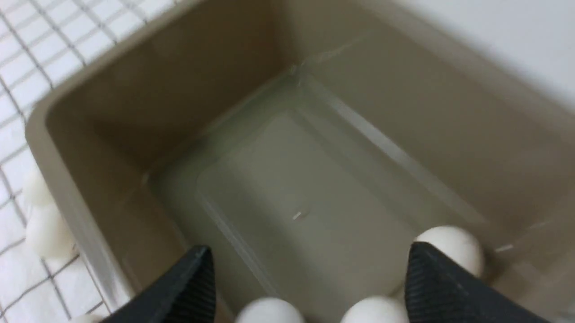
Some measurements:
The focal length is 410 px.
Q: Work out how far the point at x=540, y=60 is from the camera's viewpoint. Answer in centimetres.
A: 31.5 cm, roughly.
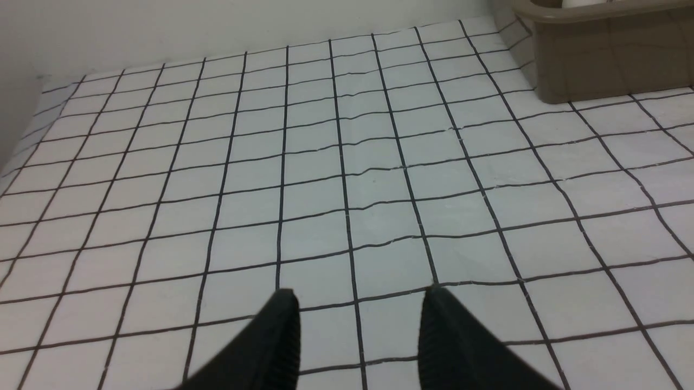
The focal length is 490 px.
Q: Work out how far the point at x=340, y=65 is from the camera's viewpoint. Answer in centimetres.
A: 48.8 cm, roughly.
